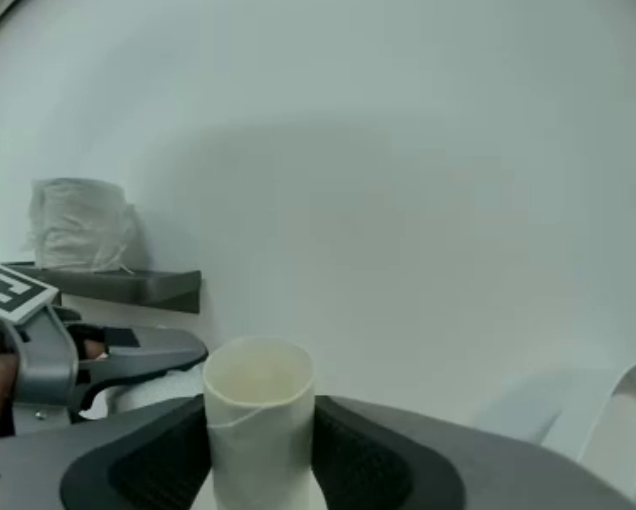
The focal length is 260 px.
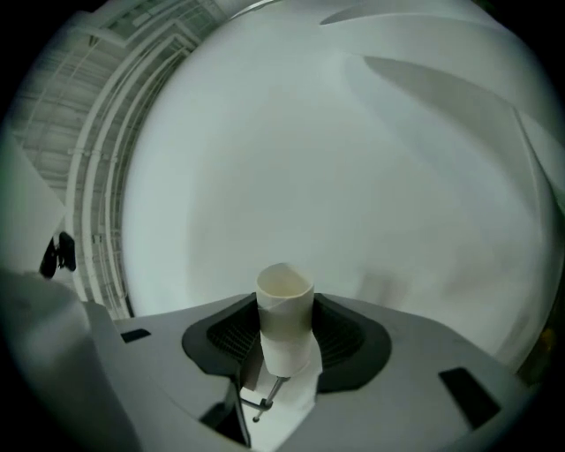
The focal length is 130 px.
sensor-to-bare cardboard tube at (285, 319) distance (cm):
8.1
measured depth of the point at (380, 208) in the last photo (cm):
14.2
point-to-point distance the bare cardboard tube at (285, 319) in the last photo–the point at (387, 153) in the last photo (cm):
21.5
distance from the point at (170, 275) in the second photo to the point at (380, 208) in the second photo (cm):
47.2
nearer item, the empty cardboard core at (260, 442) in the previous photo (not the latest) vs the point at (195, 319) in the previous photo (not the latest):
empty cardboard core at (260, 442) in the previous photo (not the latest)
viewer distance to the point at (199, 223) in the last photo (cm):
23.4
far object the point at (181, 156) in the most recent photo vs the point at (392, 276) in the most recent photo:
point at (181, 156) in the most recent photo
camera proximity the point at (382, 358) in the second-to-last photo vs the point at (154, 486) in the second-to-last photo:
point at (154, 486) in the second-to-last photo
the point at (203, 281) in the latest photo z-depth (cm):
23.7
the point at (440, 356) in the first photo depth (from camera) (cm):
25.3
